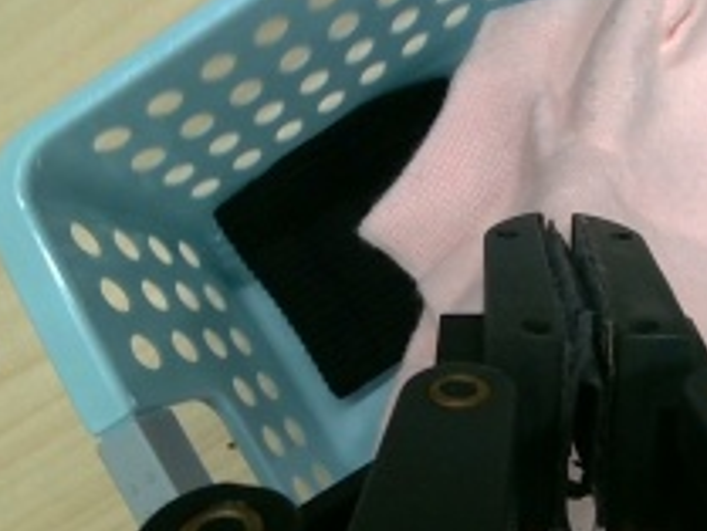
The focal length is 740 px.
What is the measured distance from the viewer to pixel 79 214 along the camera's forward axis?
18.7 centimetres

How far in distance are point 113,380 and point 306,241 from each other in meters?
0.082

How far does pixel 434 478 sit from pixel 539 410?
0.023m

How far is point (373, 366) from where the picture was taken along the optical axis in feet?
0.730

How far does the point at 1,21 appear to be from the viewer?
27.9 cm

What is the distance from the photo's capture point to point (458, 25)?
0.218 meters

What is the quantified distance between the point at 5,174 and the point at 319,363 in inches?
3.80

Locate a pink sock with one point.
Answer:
(624, 120)

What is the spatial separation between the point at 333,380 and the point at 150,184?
0.075 metres

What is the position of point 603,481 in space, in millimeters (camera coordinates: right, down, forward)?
(28, 25, 80)

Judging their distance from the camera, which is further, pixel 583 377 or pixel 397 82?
pixel 397 82

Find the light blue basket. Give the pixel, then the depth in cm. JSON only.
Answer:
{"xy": [96, 184], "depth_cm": 19.3}

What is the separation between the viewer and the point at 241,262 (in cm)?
24.1

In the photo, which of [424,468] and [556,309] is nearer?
[424,468]

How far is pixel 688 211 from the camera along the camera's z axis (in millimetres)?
136

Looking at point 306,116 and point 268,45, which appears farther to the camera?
point 306,116

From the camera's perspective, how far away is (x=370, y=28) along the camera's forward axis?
197mm

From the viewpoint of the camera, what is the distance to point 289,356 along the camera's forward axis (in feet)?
0.770

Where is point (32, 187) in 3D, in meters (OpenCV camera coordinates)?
(-0.068, -0.017, 0.174)
